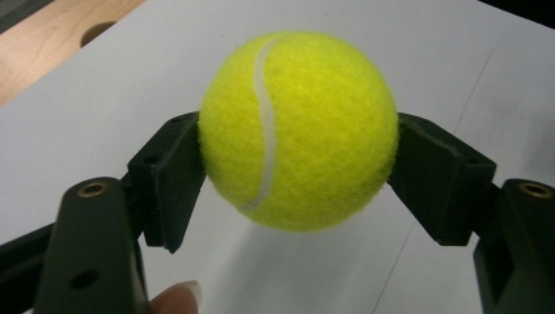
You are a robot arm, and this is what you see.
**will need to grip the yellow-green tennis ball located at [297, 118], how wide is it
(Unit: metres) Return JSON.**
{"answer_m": 0.07}

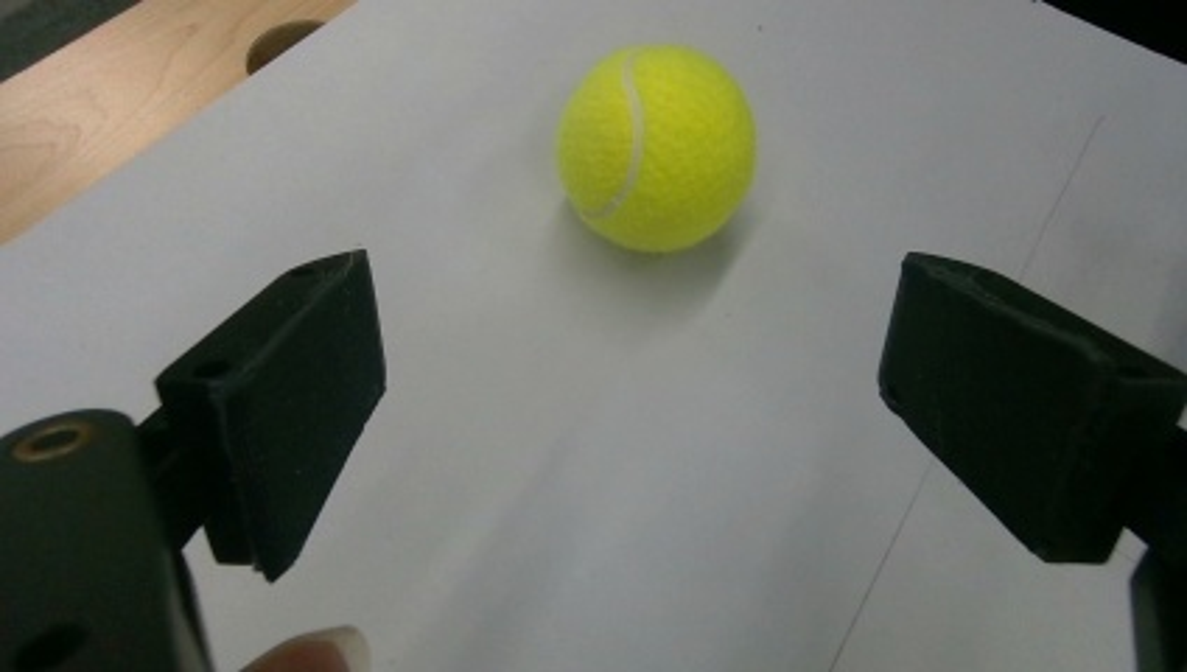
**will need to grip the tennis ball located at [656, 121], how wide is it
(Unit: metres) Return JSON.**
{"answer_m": 0.06}

